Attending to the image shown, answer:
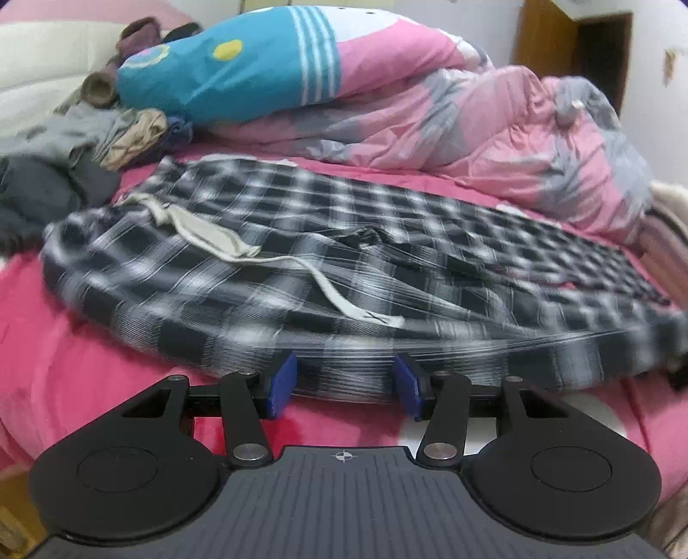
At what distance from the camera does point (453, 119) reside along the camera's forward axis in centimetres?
59.2

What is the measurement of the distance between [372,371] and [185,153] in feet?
1.947

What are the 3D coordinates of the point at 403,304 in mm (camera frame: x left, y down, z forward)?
(-45, 21, 242)

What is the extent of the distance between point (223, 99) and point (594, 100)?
3.222 feet

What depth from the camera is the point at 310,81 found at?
1.689 ft

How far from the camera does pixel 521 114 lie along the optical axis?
0.661 meters

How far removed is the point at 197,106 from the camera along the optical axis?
0.495 m

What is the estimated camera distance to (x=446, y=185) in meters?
0.606

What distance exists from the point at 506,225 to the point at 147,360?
527mm

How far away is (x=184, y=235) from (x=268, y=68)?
0.412 metres

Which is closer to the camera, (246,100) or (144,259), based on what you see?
(144,259)

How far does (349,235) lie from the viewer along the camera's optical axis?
31.5cm

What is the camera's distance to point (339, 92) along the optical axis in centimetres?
55.1

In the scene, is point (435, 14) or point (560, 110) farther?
point (435, 14)

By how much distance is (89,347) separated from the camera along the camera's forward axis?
15.3cm

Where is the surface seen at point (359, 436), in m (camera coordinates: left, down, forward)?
(-0.007, 0.081, 0.148)

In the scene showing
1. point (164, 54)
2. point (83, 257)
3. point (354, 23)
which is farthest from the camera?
point (354, 23)

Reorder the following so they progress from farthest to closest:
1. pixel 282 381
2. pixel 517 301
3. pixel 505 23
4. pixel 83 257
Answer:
pixel 505 23, pixel 517 301, pixel 83 257, pixel 282 381

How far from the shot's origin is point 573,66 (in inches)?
65.97

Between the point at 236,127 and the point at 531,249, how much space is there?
58.7 centimetres

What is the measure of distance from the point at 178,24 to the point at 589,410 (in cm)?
161.0

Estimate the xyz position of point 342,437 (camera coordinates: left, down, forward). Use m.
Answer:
(0.001, 0.080, 0.147)

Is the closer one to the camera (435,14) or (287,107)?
(287,107)
